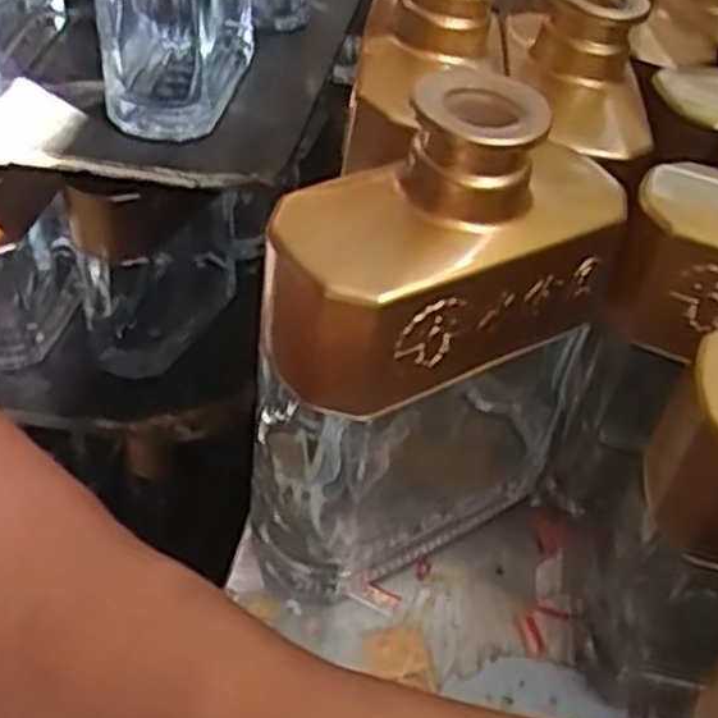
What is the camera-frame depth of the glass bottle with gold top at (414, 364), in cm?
31.6
